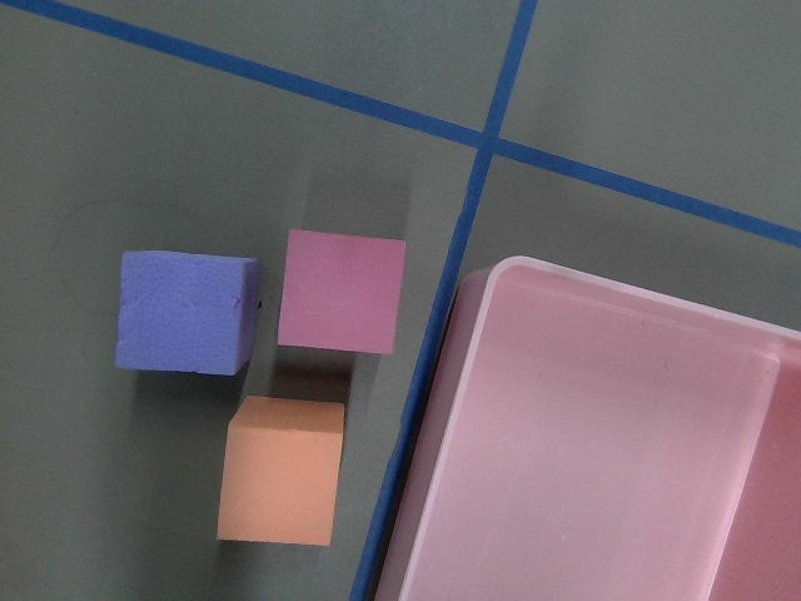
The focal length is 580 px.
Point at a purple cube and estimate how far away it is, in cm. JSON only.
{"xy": [188, 306], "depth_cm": 28.9}
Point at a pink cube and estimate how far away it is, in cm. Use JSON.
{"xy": [341, 301], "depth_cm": 29.7}
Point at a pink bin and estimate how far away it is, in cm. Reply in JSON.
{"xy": [607, 453], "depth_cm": 37.9}
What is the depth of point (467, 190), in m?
0.358
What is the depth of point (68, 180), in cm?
33.4
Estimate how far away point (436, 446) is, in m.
0.295
